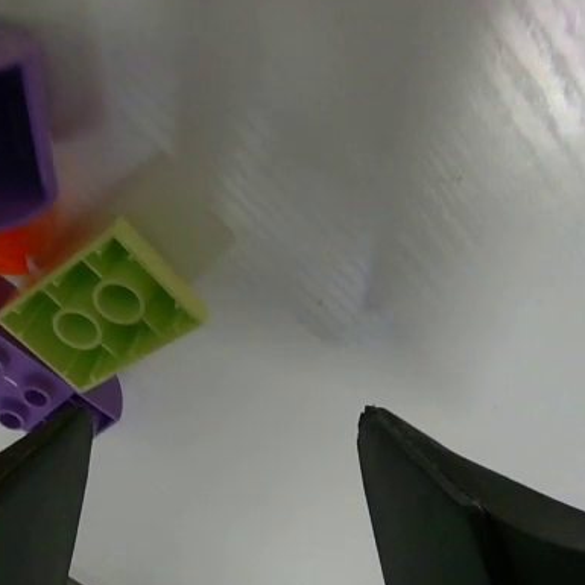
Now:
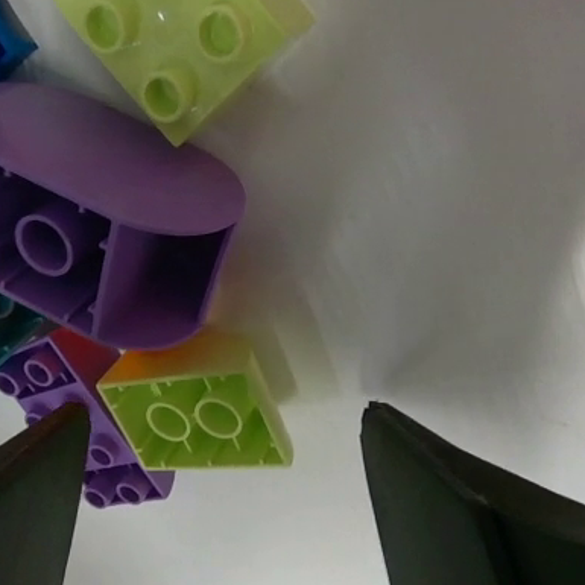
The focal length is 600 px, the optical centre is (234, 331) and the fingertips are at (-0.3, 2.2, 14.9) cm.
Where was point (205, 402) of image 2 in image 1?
[99, 290]
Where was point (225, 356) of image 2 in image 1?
[97, 230]
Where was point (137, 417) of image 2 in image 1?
[48, 337]
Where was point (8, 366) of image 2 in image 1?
out of view
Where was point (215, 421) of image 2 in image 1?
[116, 307]
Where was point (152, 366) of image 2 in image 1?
[37, 274]
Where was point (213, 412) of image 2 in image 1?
[111, 297]
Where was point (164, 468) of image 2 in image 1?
[97, 382]
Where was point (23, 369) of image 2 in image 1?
out of view
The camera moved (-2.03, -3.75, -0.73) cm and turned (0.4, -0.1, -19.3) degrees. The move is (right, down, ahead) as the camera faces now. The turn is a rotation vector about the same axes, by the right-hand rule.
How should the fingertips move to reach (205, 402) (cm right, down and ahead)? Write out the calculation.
In image 1: (99, 290)
Lens distortion: small
With the camera's turn undone = (99, 290) rotated by (-0.4, 0.1, 19.3) degrees = (121, 252)
Disparity in y = 252 - 402 = -150 px
Pixels from centre = 252 - 331 = -79 px
Depth = (focal length * move down - pixels from centre * move ahead) / disparity = (600 * (-3.75) - (-79) * (-0.73)) / (-150) = (-2250 - 57.67) / (-150) = -2307.67 / (-150) = 15.4 cm
Right of the camera = (x - centre x) * depth / focal length = (205 - 234) * 15.4 / 600 = -0.7 cm
Down from the camera = (y - centre y) * depth / focal length = (402 - 331) * 15.4 / 600 = 1.8 cm
Offset = (right, down, depth) - fingertips = (-0.7, 1.8, 15.4) - (-0.3, 2.2, 14.9) = (-0.4, -0.4, 0.5) cm
Between the fingers? maybe
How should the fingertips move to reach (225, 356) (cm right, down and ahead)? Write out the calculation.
In image 1: (97, 230)
Lens distortion: small
With the camera's turn undone = (97, 230) rotated by (-0.4, 0.1, 19.3) degrees = (139, 195)
Disparity in y = 195 - 356 = -161 px
Pixels from centre = 195 - 331 = -136 px
Depth = (focal length * move down - pixels from centre * move ahead) / disparity = (600 * (-3.75) - (-136) * (-0.73)) / (-161) = (-2250 - 99.28) / (-161) = -2349.28 / (-161) = 14.6 cm
Right of the camera = (x - centre x) * depth / focal length = (225 - 234) * 14.6 / 600 = -0.2 cm
Down from the camera = (y - centre y) * depth / focal length = (356 - 331) * 14.6 / 600 = 0.6 cm
Offset = (right, down, depth) - fingertips = (-0.2, 0.6, 14.6) - (-0.3, 2.2, 14.9) = (0.1, -1.6, -0.3) cm
Between the fingers? maybe
